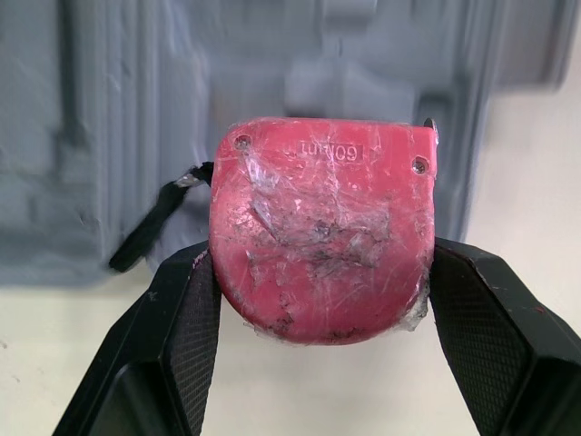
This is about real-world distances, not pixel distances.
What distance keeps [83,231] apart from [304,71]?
100 millimetres

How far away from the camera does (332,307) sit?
84mm

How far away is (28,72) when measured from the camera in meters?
0.12

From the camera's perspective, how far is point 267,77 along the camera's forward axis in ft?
0.43

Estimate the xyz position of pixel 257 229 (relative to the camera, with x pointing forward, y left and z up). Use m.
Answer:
(0.087, 0.009, -0.003)

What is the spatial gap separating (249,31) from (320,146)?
67 millimetres

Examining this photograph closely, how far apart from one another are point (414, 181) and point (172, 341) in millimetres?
67

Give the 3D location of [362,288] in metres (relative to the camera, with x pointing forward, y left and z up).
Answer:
(0.085, -0.017, -0.017)

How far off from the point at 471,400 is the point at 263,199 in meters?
0.06

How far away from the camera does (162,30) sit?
0.12 meters

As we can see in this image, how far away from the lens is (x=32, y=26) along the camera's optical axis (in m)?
0.12

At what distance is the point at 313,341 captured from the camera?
84 mm

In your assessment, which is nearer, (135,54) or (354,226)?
(354,226)

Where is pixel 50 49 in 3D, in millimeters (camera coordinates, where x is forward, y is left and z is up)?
(117, 81, 56)

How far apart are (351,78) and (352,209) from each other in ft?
0.21

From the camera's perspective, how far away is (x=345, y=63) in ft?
0.43

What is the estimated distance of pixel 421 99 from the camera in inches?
5.29

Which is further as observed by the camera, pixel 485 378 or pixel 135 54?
pixel 135 54

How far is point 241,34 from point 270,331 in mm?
105

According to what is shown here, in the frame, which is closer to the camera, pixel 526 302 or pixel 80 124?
pixel 526 302

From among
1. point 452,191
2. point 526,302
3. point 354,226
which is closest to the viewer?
point 526,302

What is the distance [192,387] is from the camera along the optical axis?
0.07 metres

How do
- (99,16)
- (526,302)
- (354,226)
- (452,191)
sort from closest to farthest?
(526,302), (354,226), (99,16), (452,191)
